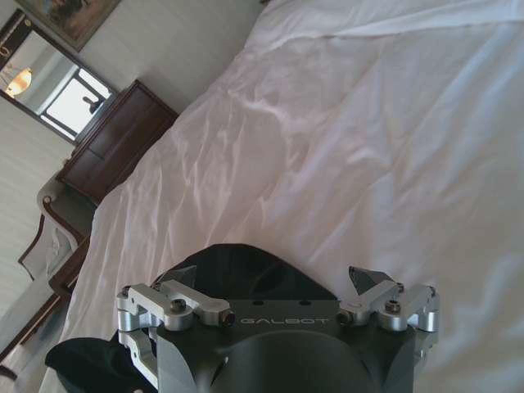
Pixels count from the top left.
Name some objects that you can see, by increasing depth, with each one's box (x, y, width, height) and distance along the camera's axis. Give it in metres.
white bed sheet: [62, 0, 462, 392]; 0.418 m
framed painting: [16, 0, 104, 52]; 2.838 m
dark wooden cabinet: [56, 81, 122, 123]; 2.855 m
wooden upholstered armchair: [0, 176, 96, 187]; 2.869 m
framed mirror: [0, 10, 115, 134]; 2.873 m

